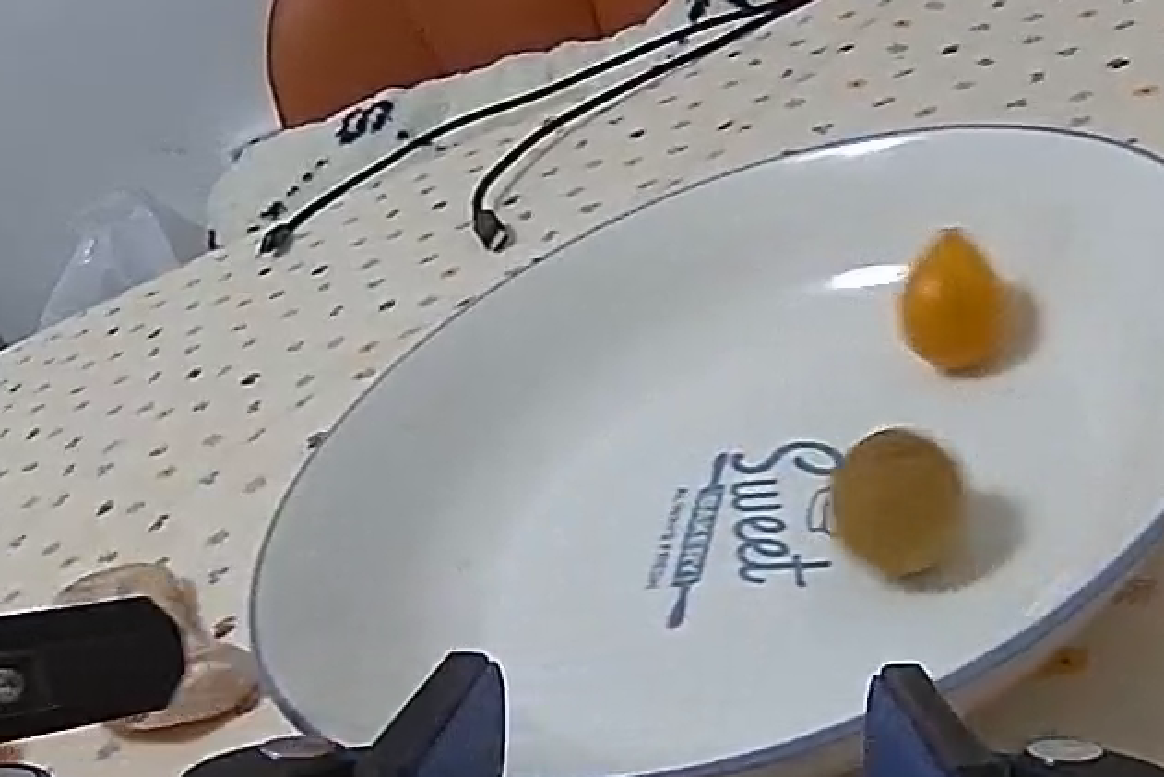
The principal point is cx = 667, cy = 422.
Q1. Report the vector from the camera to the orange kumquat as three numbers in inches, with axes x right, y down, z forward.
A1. (2.2, -0.5, 11.1)

